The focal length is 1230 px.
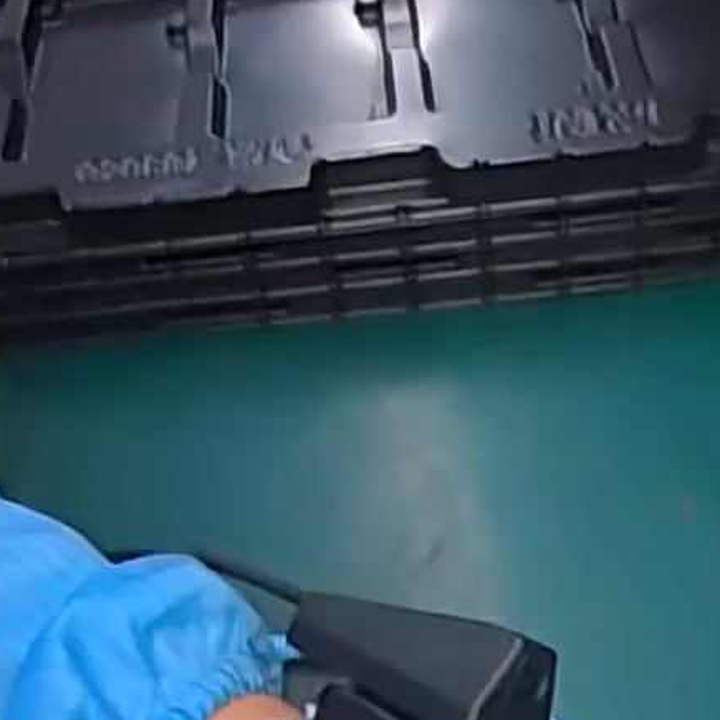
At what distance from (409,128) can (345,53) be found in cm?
8.9

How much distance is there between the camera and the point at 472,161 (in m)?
0.45

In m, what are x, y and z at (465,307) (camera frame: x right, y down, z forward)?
(0.042, -0.021, 0.490)

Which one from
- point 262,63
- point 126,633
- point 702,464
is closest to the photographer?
point 126,633

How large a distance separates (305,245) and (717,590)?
19.0cm

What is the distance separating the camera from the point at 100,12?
0.56 m

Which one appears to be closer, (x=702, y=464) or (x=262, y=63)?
(x=702, y=464)

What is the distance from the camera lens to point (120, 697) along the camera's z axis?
30.4 cm

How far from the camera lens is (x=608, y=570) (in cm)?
42.3

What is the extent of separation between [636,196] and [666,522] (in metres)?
0.12

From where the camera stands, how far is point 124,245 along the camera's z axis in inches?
18.03

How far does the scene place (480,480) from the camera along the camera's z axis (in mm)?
443

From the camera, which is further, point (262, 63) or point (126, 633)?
point (262, 63)

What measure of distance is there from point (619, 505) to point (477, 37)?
21.0cm

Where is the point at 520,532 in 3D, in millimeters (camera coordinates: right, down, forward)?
(56, 61, 434)

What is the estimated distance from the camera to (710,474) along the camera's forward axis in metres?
0.42

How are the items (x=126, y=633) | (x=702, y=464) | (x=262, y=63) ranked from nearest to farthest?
(x=126, y=633)
(x=702, y=464)
(x=262, y=63)

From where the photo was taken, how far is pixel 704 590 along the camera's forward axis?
1.342 ft

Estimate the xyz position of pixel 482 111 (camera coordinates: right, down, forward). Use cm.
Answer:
(4.5, -9.2, 46.3)

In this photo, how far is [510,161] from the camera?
446mm

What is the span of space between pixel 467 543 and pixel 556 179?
13.4 centimetres

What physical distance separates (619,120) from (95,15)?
0.24 meters
